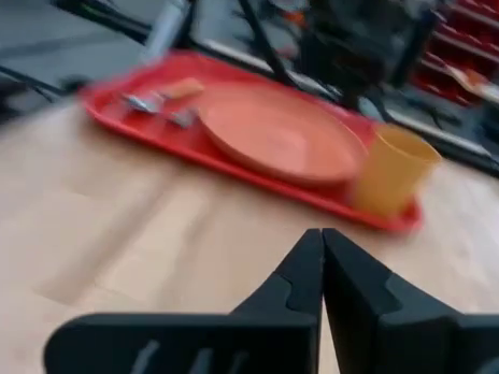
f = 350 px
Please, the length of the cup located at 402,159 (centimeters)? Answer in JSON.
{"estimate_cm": 10.5}
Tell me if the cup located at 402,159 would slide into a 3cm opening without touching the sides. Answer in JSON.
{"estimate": false}
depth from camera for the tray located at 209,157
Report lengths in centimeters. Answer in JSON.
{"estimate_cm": 38.7}
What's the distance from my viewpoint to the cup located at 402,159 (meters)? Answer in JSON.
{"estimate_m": 0.363}
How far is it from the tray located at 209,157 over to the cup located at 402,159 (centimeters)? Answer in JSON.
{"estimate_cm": 20.8}
